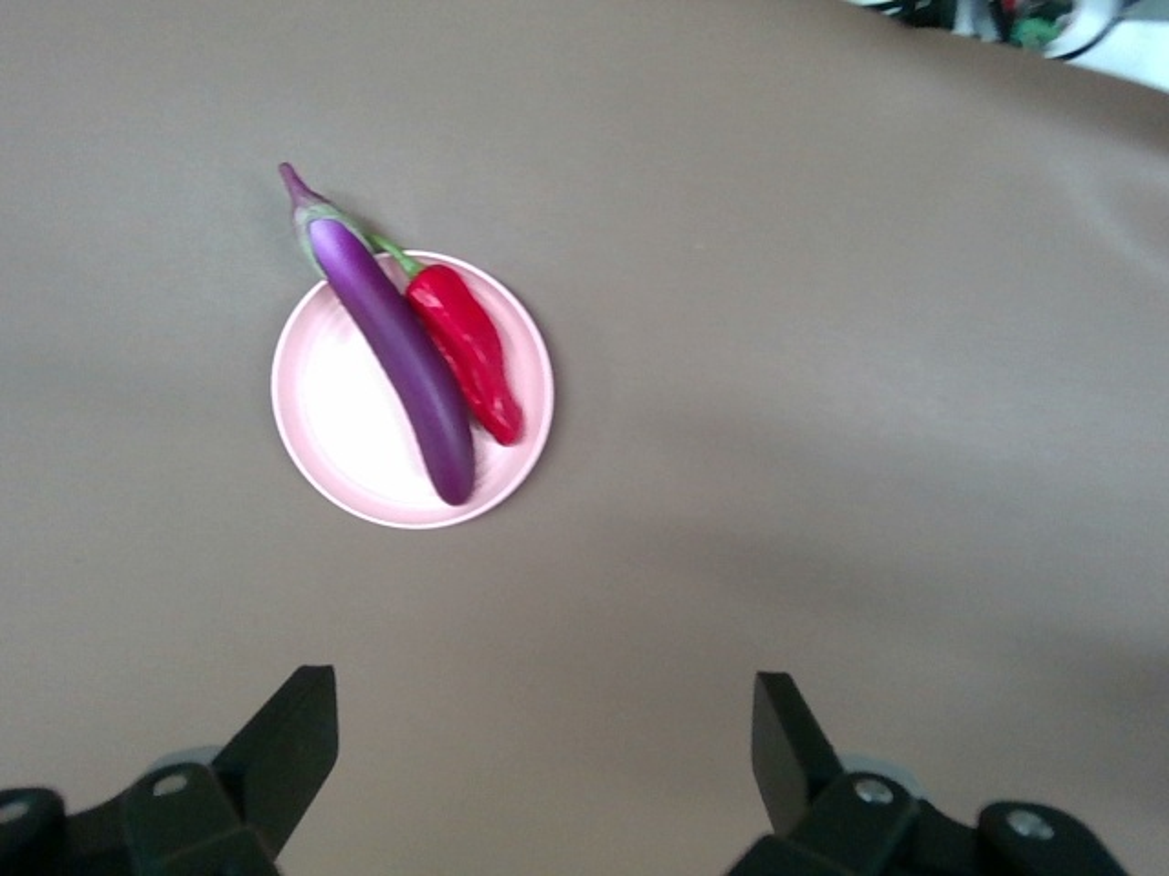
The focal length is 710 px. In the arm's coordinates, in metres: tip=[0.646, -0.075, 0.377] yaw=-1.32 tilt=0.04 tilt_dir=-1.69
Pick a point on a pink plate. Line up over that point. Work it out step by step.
Pink plate: pixel (342, 424)
Spot straight below the gripper: (560, 476)
Error right in the picture ≈ -0.161 m
Error up in the picture ≈ 0.045 m
Picture right, in the arm's axes = (cos(yaw), sin(yaw)) = (cos(-1.32), sin(-1.32)) = (0.248, -0.969)
Picture up, in the arm's axes = (-sin(yaw), cos(yaw)) = (0.969, 0.248)
Move = error right × picture right + error up × picture up = -0.161 × (0.248, -0.969) + 0.045 × (0.969, 0.248) = (0.004, 0.167) m
Target = tip + move = (0.646, -0.075) + (0.004, 0.167) = (0.650, 0.092) m
Distance to move = √(0.004² + 0.167²) = 0.167 m
Lined up before the move (within 0.02 m)? 0.167 ≥ 0.02, so no
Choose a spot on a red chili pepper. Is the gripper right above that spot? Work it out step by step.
Red chili pepper: pixel (457, 320)
Spot straight below the gripper: (560, 476)
Error right in the picture ≈ -0.066 m
Error up in the picture ≈ 0.116 m
Picture right, in the arm's axes = (cos(yaw), sin(yaw)) = (cos(-1.32), sin(-1.32)) = (0.248, -0.969)
Picture up, in the arm's axes = (-sin(yaw), cos(yaw)) = (0.969, 0.248)
Move = error right × picture right + error up × picture up = -0.066 × (0.248, -0.969) + 0.116 × (0.969, 0.248) = (0.096, 0.093) m
Target = tip + move = (0.646, -0.075) + (0.096, 0.093) = (0.742, 0.018) m
Distance to move = √(0.096² + 0.093²) = 0.134 m
Lined up (within 0.02 m)? 0.134 ≥ 0.02, so no
